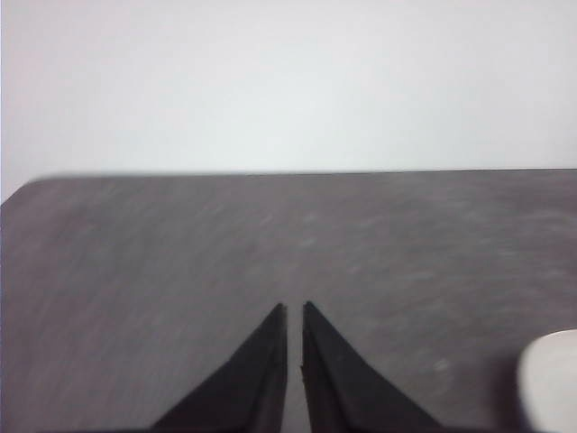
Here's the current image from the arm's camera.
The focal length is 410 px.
Comparing pixel 334,289 with pixel 42,382, the nearer to the camera is pixel 42,382.
The distance from the camera to pixel 256,35 exceeds that to pixel 524,348 by 28 centimetres.
Pixel 322,388 appears at a camera distance of 9 centimetres.
In this image, the depth of pixel 437,215 is roughly 64 centimetres.
The distance from the camera to pixel 234,294 is 43 centimetres.
The real-world distance between pixel 524,348 and pixel 322,388 is approximately 37 centimetres.
